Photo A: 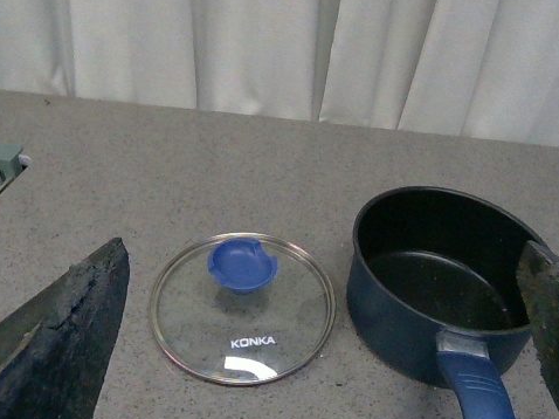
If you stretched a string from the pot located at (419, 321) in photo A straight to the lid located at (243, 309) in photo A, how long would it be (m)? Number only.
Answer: 0.162
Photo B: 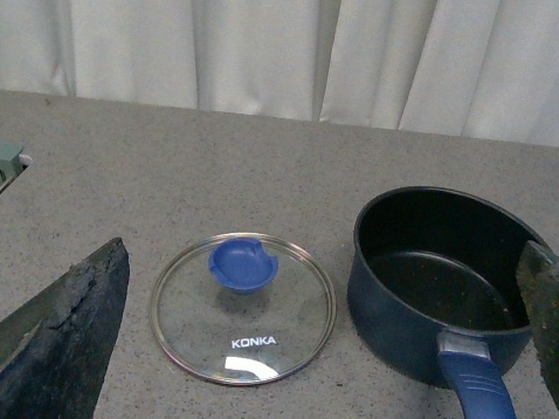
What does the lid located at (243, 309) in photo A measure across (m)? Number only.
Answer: 0.166
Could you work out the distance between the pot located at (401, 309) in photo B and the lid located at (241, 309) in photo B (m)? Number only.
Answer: 0.152
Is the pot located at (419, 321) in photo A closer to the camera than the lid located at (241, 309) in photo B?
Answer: yes
